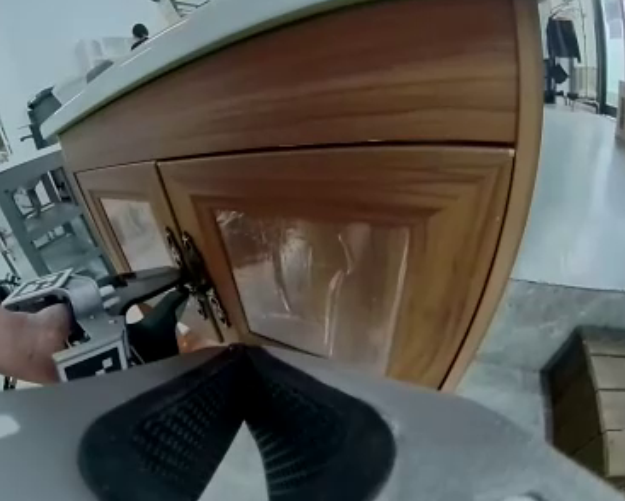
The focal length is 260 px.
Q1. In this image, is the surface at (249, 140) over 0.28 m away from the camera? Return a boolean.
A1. False

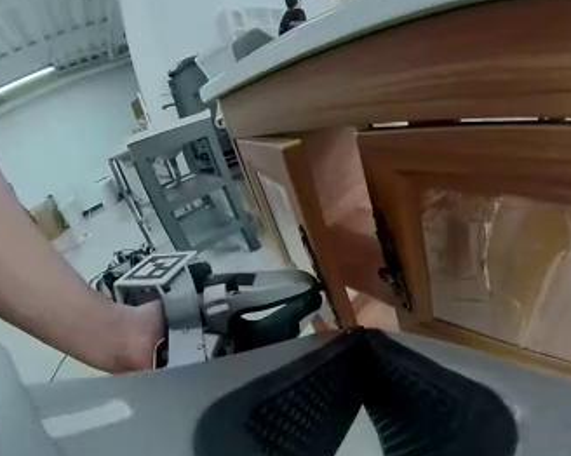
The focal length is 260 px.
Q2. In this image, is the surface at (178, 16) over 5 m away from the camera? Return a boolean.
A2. False

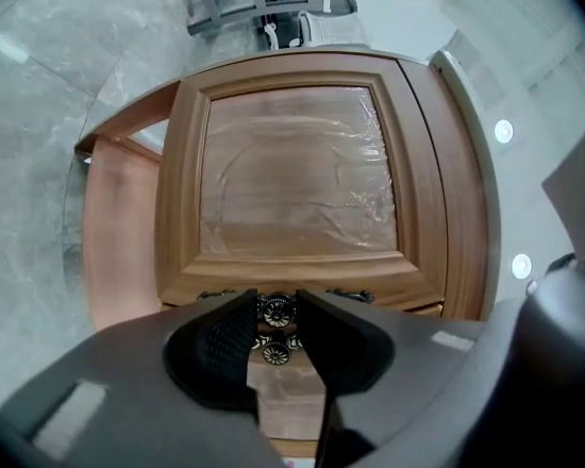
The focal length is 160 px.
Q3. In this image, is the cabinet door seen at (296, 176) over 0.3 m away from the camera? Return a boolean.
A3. False

